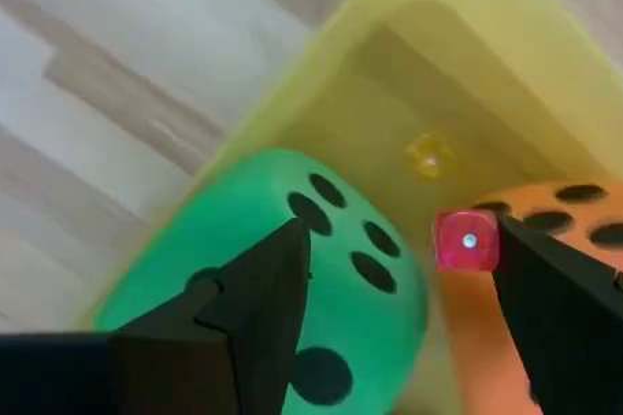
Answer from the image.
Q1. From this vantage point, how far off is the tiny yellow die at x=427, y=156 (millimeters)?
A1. 182

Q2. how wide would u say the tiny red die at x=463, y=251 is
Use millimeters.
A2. 15

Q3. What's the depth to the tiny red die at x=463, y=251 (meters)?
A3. 0.103

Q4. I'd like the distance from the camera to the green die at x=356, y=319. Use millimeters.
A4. 116

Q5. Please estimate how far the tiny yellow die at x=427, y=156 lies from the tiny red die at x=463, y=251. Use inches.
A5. 3.3

